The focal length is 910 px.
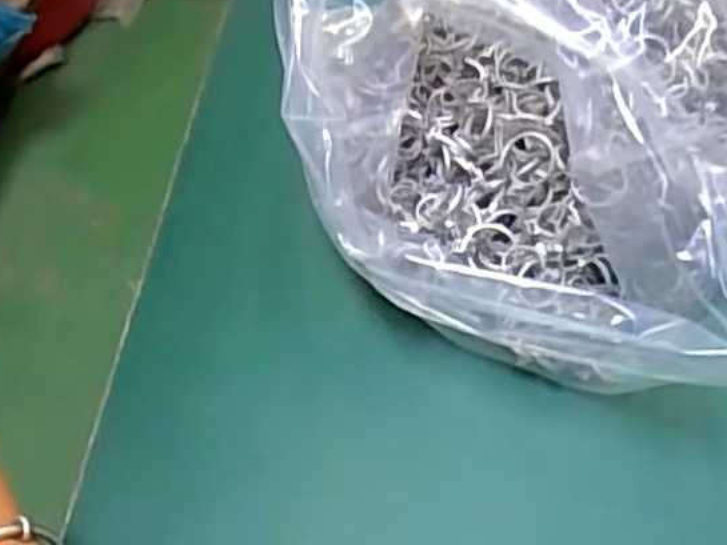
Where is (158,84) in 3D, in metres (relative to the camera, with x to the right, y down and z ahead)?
(-0.350, -0.320, 1.511)

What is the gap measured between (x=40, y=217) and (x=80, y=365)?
0.819 feet

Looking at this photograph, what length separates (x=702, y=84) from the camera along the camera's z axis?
452 mm

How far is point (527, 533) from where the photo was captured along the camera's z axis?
38.7 cm

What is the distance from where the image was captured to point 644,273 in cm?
43.4

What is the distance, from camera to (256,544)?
1.256ft

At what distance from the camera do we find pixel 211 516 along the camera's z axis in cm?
38.8

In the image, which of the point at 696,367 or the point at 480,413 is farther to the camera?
the point at 480,413

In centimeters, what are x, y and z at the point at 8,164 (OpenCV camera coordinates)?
(-58.9, -17.9, 144.9)

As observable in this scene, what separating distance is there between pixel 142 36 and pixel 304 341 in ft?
4.48

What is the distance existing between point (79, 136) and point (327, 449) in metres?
1.19

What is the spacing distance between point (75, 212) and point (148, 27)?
0.47 m

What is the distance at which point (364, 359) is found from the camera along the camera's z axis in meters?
0.43

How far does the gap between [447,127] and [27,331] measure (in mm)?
1029

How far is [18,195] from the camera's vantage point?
55.23 inches

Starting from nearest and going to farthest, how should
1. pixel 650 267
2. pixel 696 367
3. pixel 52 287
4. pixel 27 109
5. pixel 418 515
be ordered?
pixel 696 367 < pixel 418 515 < pixel 650 267 < pixel 52 287 < pixel 27 109

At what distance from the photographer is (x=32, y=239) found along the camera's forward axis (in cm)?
136.1

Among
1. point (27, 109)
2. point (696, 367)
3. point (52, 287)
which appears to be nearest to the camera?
point (696, 367)

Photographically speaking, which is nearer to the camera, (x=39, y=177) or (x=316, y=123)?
(x=316, y=123)

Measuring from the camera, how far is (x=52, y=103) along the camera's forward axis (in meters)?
1.53

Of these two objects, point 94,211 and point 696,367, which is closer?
point 696,367

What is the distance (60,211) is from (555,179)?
1.12 meters

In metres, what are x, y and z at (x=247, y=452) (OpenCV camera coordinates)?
(-0.053, 0.080, 0.406)
